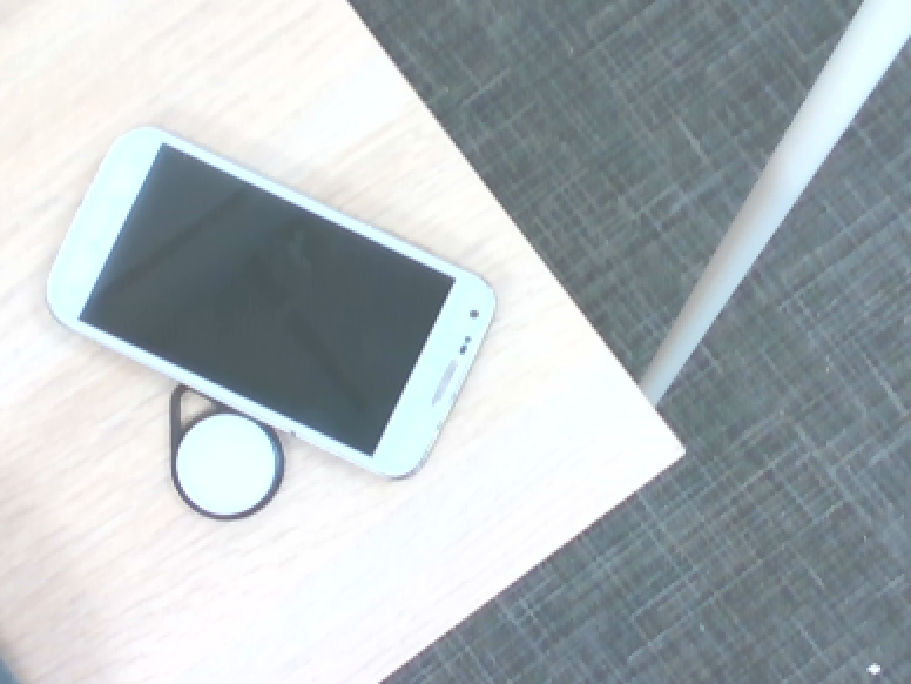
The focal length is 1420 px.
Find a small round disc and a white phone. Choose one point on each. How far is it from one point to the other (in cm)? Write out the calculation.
Small round disc: pixel (224, 466), depth ≈ 44.3 cm
White phone: pixel (273, 302), depth ≈ 43.9 cm
Difference in the image plane ≈ 5.4 cm
Depth difference = 44.3 - 43.9 = 0.4 cm
Distance = √(difference in the image plane² + depth difference²) = √(5.4² + 0.4²) = 5.4 cm
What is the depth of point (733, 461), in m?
1.25
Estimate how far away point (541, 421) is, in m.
0.44
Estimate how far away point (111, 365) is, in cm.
44.6
